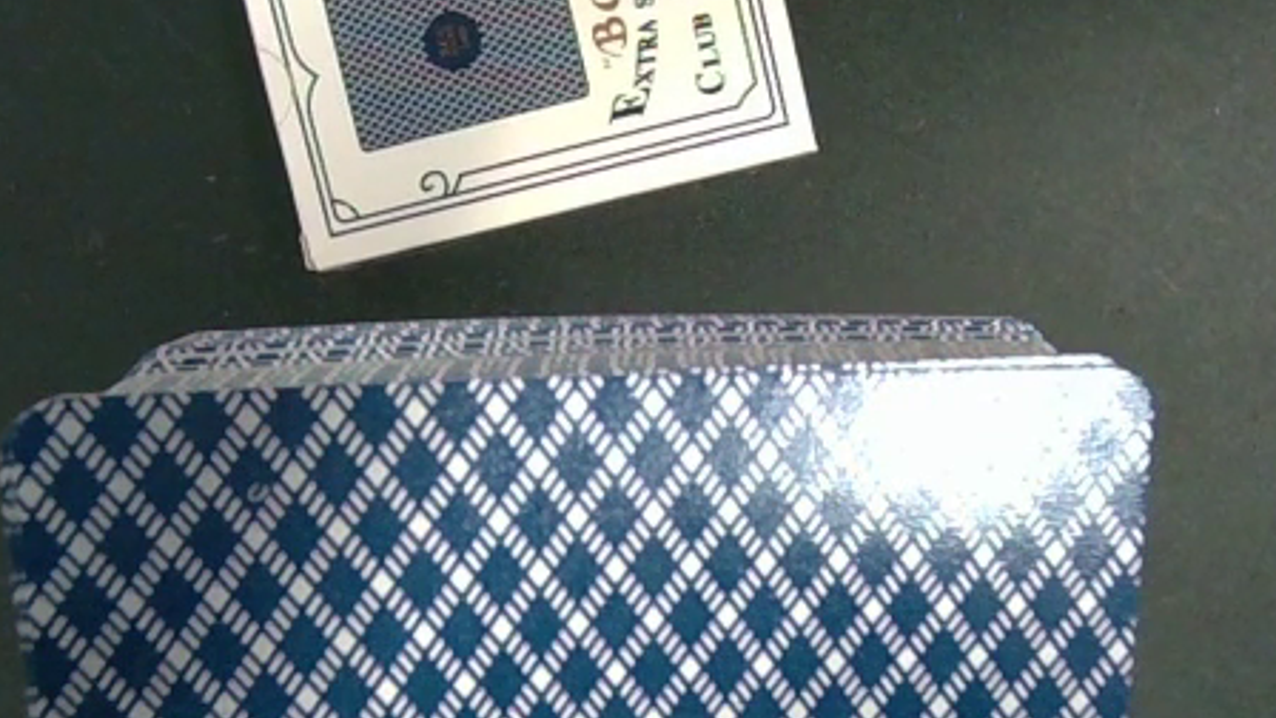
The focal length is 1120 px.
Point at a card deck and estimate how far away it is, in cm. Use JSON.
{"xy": [585, 708], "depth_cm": 7.4}
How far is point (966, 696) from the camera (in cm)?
7.6
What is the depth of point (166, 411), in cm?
7.0
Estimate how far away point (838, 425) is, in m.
0.072
